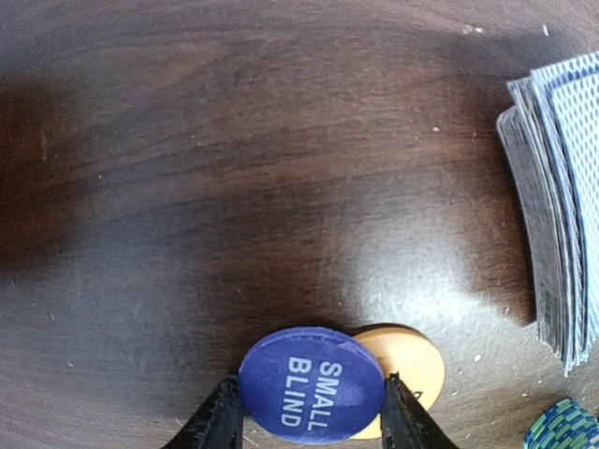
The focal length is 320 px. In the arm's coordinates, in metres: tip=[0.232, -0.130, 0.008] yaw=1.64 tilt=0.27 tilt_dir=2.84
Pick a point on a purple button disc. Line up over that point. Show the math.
Purple button disc: at (313, 383)
Spot straight below the gripper: (311, 394)
Error right in the image: about 0.000 m
Error up in the image: about 0.010 m
Image right, in the arm's axes = (cos(yaw), sin(yaw)) = (cos(1.64), sin(1.64)) = (-0.069, 0.998)
Image up, in the arm's axes = (-sin(yaw), cos(yaw)) = (-0.998, -0.069)
Move = error right * image right + error up * image up = 0.000 * (-0.069, 0.998) + 0.010 * (-0.998, -0.069) = (-0.010, -0.001) m
Goal = tip + move = (0.232, -0.130) + (-0.010, -0.001) = (0.222, -0.131) m
Length of the move = sqrt((-0.010)^2 + (-0.001)^2) = 0.010 m
Lined up already (within 0.02 m)? 0.010 < 0.02, so yes
